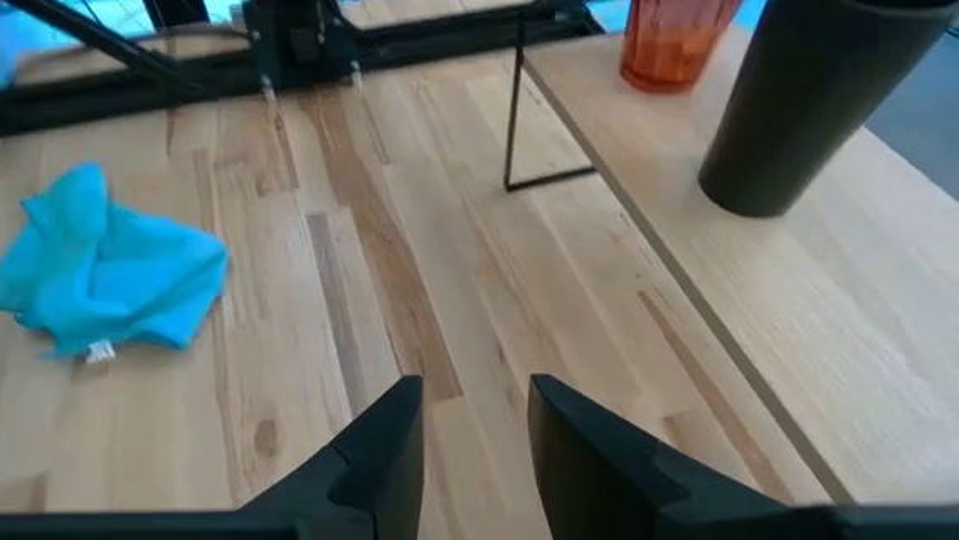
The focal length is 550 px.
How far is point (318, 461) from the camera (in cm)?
7.0
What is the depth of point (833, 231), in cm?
33.0
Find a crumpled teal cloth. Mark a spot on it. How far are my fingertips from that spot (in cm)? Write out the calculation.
Where the fingertips would meet: pixel (485, 399), depth ≈ 10.9 cm
Crumpled teal cloth: pixel (95, 276), depth ≈ 45.7 cm
Forward = object depth - fingertip depth = 45.7 - 10.9 = 34.8 cm
Right of the fingertips ≈ -29.3 cm
Down from the fingertips ≈ -4.3 cm
Straight-line distance = sqrt(forward^2 + right^2 + down^2) = sqrt(34.8^2 + (-29.3)^2 + (-4.3)^2) = 45.7 cm
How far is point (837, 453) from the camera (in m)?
0.251
